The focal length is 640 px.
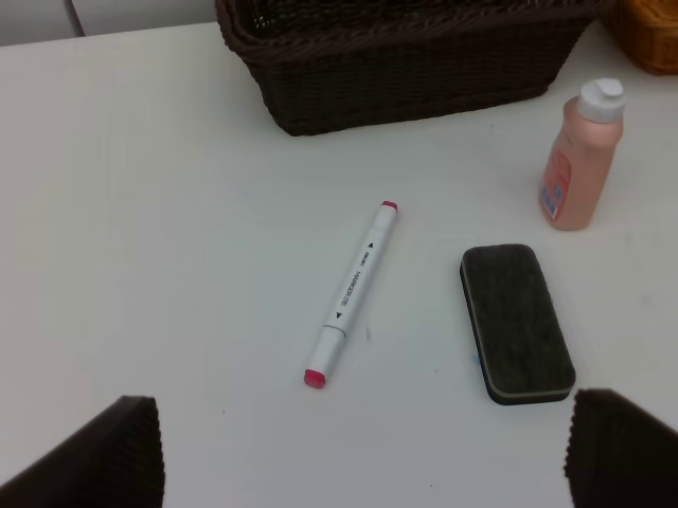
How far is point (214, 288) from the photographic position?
466 mm

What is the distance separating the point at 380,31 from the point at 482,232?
16.6 centimetres

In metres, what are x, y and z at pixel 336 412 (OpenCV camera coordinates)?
(-0.005, 0.098, 0.408)

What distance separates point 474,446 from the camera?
0.393m

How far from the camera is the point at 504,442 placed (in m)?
0.394

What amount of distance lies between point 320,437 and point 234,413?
0.188ft

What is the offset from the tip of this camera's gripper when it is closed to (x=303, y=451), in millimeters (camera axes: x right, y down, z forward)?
(-29, 88, 270)

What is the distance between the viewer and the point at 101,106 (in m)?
0.585

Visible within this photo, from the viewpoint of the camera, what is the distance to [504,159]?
0.536m

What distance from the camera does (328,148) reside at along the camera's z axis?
0.548m

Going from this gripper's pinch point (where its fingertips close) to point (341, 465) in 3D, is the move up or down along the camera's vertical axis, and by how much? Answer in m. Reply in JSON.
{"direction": "down", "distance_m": 0.095}

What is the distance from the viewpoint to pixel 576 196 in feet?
1.495

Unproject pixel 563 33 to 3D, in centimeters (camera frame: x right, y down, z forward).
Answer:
(17.0, -17.5, 50.5)

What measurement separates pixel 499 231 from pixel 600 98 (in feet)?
0.415

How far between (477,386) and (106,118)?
15.61 inches

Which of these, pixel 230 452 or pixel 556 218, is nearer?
pixel 230 452

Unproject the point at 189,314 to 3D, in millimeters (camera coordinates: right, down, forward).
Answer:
(-110, 40, 453)

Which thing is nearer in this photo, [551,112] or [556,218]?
[556,218]

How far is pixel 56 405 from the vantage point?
16.34 inches

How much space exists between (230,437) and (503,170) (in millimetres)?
301

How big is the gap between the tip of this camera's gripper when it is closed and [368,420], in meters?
0.290

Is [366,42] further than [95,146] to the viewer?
No

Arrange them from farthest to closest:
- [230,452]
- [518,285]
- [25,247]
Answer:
[25,247] → [518,285] → [230,452]

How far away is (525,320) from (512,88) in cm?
22.7

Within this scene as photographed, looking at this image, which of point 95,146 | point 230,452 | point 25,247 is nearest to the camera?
point 230,452

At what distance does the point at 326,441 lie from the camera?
397mm

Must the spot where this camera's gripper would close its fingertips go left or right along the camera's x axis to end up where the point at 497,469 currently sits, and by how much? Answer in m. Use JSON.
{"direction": "right", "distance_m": 0.087}
